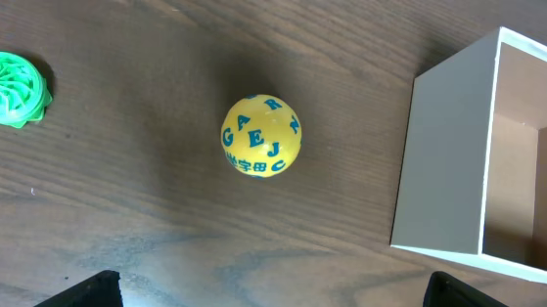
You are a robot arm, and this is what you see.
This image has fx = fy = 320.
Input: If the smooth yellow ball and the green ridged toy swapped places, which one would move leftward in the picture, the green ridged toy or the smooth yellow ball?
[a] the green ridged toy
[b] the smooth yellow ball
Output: [b]
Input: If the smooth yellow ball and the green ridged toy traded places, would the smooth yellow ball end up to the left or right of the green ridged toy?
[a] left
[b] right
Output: [a]
